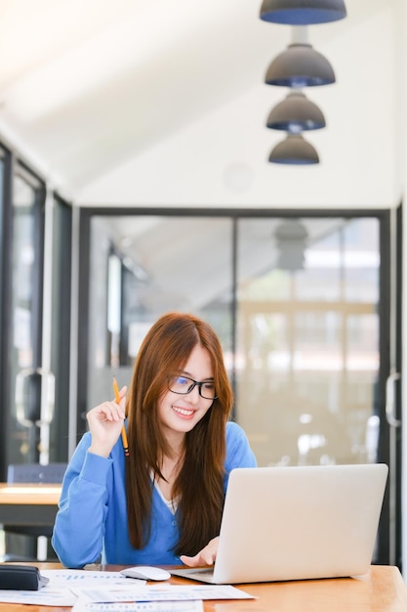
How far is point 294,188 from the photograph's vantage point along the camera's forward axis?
1005 centimetres

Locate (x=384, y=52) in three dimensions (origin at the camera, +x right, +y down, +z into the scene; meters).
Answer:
(1.23, -1.73, 10.17)

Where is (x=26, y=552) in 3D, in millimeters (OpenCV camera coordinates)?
(-1042, 1453, 8796)

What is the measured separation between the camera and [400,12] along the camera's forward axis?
9.73m

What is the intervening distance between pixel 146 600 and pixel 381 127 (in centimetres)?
751

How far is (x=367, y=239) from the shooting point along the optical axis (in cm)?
1009

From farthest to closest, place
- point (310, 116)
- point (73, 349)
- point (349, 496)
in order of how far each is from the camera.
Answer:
1. point (73, 349)
2. point (310, 116)
3. point (349, 496)

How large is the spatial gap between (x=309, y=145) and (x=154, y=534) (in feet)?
14.4

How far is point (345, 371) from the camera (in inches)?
395

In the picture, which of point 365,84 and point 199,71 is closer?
point 199,71

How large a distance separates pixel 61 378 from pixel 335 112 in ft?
8.48

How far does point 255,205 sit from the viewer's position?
10.1m

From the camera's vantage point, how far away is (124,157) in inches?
387

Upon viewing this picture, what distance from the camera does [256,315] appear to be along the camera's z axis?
10135 millimetres

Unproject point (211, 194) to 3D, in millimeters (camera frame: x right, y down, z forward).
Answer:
(53, -755, 10077)

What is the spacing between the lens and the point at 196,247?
1014cm

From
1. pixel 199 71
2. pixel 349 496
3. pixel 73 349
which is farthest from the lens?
pixel 73 349

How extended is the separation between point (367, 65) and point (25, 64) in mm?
4457

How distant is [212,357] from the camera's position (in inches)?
146

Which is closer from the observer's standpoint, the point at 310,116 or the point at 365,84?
the point at 310,116

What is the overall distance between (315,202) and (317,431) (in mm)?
1535

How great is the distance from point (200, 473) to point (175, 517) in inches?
5.8
